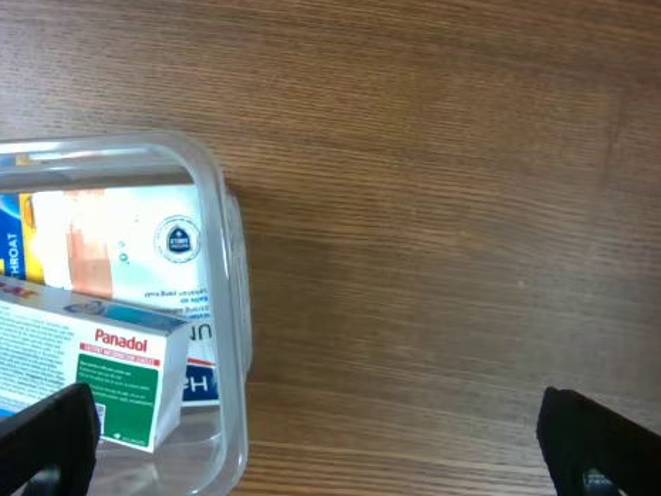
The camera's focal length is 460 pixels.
Relative to the camera, the container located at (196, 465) sits at a depth of 17.6 cm.
Measured in the wrist cam image, the container's vertical distance from the end effector's aim line is 8.1 cm down.
To line the gripper up with the Panadol box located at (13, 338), it needs to move 12.9 cm to the left.
Measured left/right from the fingertips, the container sits 5.1 cm to the left.
